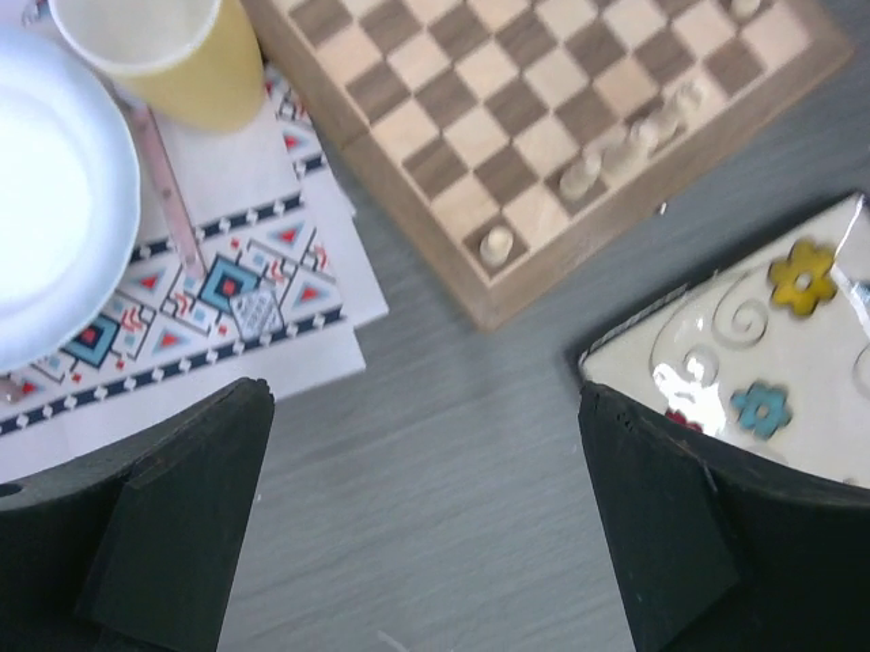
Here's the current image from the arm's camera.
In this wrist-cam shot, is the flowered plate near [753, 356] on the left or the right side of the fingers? Right
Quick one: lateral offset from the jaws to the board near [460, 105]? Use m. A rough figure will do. Right: 0.02m
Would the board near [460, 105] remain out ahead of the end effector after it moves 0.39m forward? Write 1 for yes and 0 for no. 0
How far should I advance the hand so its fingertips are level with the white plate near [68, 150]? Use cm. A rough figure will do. 21cm
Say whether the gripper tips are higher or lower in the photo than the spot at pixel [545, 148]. Lower
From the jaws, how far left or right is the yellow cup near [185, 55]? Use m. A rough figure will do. Left: 0.11m
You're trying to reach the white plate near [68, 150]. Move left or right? Left
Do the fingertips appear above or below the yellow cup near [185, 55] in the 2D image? Below
